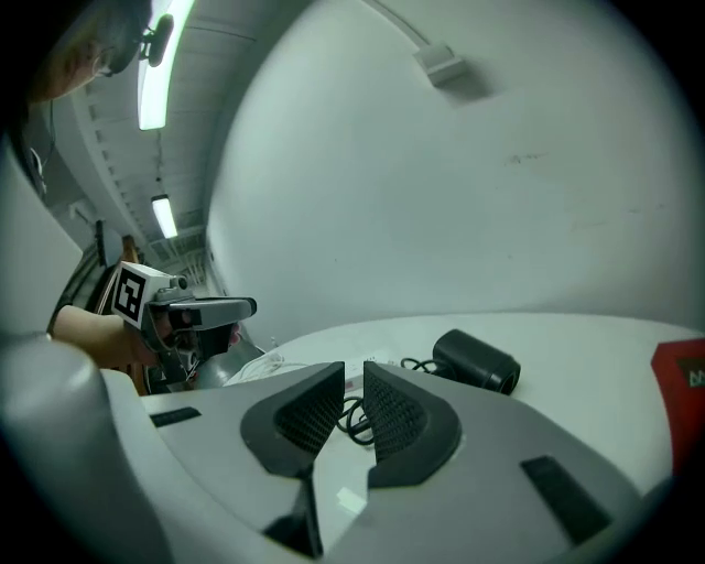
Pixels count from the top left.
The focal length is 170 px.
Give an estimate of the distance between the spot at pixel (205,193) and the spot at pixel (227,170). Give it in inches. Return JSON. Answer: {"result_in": 49.0}
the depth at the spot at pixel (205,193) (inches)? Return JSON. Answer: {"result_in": 65.1}
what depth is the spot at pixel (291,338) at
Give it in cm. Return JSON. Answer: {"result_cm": 116.5}
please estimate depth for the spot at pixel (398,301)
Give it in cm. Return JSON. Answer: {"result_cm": 48.6}
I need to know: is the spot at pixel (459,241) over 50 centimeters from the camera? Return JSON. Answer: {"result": false}
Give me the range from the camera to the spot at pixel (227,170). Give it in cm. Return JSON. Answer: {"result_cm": 97.8}
